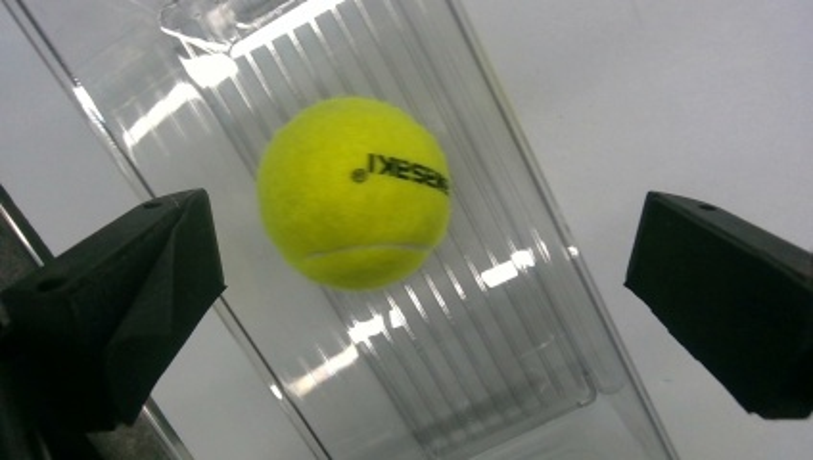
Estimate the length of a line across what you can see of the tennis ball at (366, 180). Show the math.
Actual size ≈ 5.9 cm
Endpoints: (287, 260), (420, 127)
Size in the image = √((420 - 287)² + (260 - 127)²) = 188 px
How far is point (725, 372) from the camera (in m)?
0.071
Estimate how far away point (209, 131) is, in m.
0.178
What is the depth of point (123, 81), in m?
0.174
